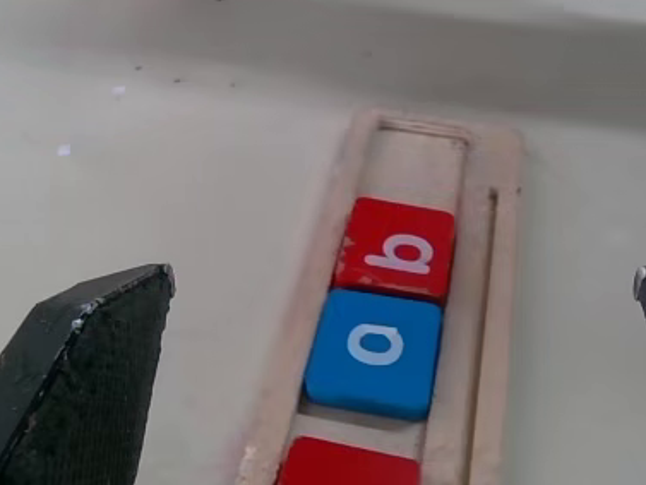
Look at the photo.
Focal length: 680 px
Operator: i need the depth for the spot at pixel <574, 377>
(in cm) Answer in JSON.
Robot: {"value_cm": 17.4}
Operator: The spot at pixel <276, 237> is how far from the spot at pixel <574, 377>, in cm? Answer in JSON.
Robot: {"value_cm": 9.1}
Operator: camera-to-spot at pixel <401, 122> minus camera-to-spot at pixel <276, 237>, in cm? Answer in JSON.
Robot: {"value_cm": 3.4}
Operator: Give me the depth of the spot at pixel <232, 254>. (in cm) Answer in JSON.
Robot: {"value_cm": 19.5}
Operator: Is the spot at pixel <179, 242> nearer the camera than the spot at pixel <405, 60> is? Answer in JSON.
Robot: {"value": true}
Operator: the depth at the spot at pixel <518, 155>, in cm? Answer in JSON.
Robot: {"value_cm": 22.4}
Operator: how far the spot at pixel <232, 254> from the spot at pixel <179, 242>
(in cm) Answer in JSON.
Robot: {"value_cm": 1.7}
